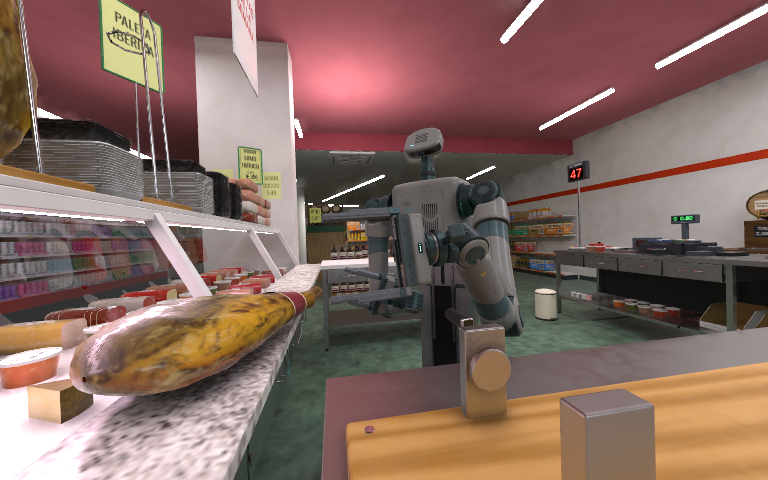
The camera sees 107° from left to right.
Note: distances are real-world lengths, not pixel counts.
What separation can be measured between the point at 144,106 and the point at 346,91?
318.2 cm

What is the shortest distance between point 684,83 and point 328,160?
20.484ft

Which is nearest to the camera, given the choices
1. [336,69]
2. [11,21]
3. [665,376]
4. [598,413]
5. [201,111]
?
[598,413]

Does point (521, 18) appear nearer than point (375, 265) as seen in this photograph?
No

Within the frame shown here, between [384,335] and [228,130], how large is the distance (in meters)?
2.822

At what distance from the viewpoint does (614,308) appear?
10.626 ft

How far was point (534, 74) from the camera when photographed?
390.6 centimetres

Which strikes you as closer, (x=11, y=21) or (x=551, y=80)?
(x=11, y=21)

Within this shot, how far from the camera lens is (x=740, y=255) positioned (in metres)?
2.440

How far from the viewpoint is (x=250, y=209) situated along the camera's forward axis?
2071 millimetres

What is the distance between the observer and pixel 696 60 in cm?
370.5

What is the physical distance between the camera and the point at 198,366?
46.4cm

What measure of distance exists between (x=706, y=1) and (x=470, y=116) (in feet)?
9.554

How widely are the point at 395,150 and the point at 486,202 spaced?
5.378 m

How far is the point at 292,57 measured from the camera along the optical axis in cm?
336.8

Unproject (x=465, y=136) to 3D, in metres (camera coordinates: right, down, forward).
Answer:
(1.795, -2.279, 6.290)

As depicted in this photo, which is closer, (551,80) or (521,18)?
(521,18)

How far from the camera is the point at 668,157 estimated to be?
487.3 centimetres

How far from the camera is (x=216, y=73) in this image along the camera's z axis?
299.1 centimetres

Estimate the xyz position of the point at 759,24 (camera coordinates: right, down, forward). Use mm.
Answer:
(4045, -2322, 3077)

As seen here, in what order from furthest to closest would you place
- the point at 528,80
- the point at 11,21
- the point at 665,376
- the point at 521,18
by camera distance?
the point at 528,80 → the point at 521,18 → the point at 11,21 → the point at 665,376

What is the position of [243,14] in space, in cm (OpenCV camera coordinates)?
(-82.6, -132.6, 167.9)

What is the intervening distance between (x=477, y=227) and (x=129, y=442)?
919 mm
